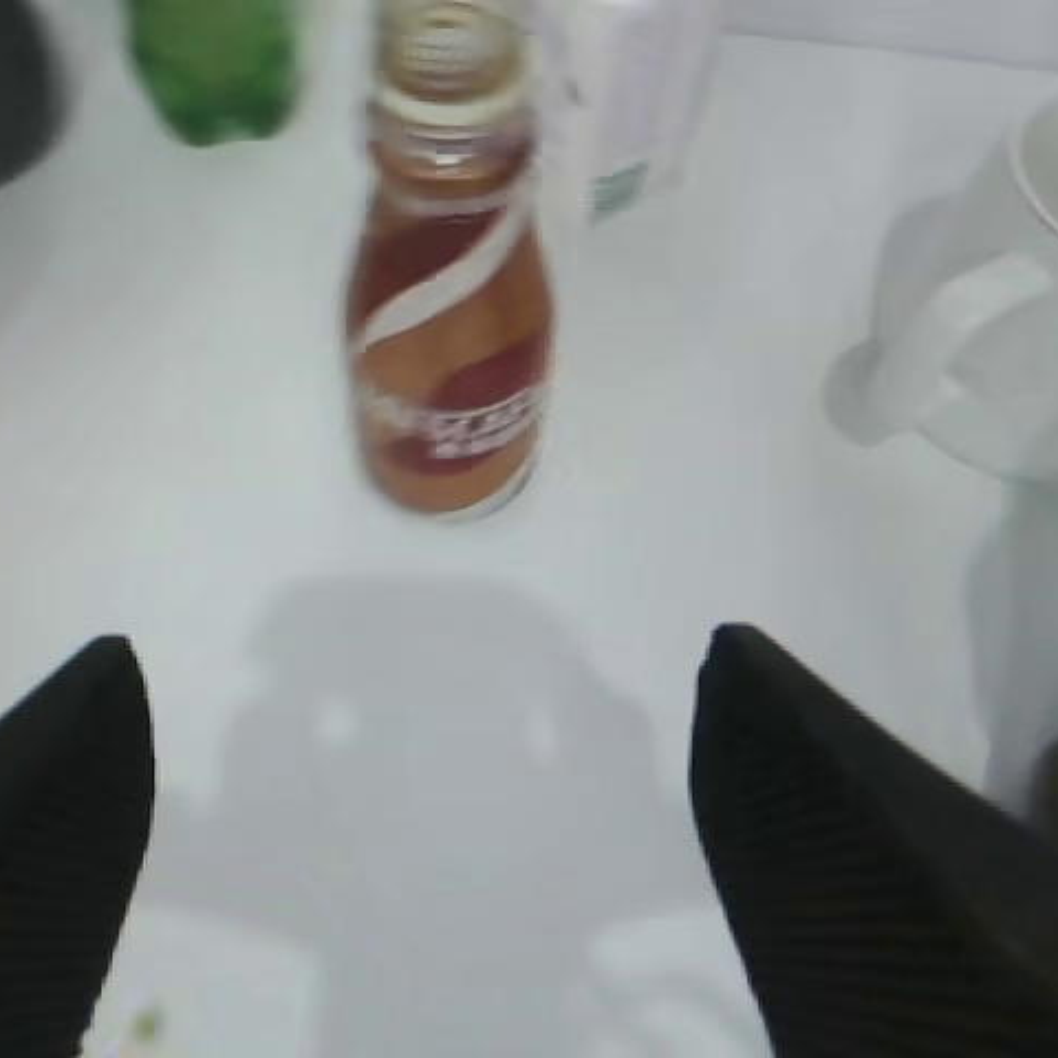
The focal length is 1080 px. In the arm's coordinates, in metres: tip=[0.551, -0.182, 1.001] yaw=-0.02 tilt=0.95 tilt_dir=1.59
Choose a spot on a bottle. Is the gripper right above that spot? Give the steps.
Bottle: pixel (448, 296)
Spot straight below the gripper: (465, 932)
Error right in the picture ≈ 0.003 m
Error up in the picture ≈ 0.112 m
Picture right, in the arm's axes = (cos(yaw), sin(yaw)) = (cos(-0.02), sin(-0.02)) = (1.000, -0.020)
Picture up, in the arm's axes = (-sin(yaw), cos(yaw)) = (0.020, 1.000)
Move = error right × picture right + error up × picture up = 0.003 × (1.000, -0.020) + 0.112 × (0.020, 1.000) = (0.005, 0.112) m
New position = tip + move = (0.551, -0.182) + (0.005, 0.112) = (0.556, -0.070) m
Length of the move = √(0.005² + 0.112²) = 0.112 m
Lined up (within 0.02 m)? 0.112 ≥ 0.02, so no
